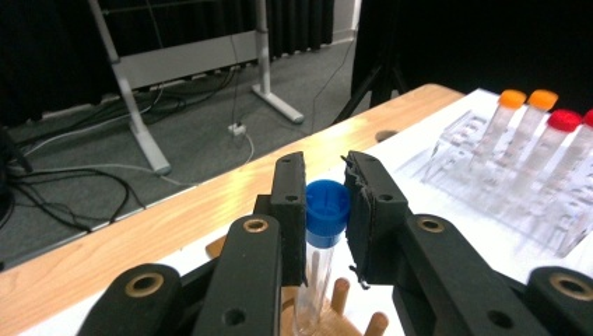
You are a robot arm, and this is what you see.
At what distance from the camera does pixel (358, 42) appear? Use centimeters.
144.4 centimeters

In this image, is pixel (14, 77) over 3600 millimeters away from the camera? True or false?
false

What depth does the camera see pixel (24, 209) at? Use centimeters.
117.6 centimeters

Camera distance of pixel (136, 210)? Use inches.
46.5 inches

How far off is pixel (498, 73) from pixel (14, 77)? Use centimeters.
214.3 centimeters

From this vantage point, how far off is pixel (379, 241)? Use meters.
0.076 meters

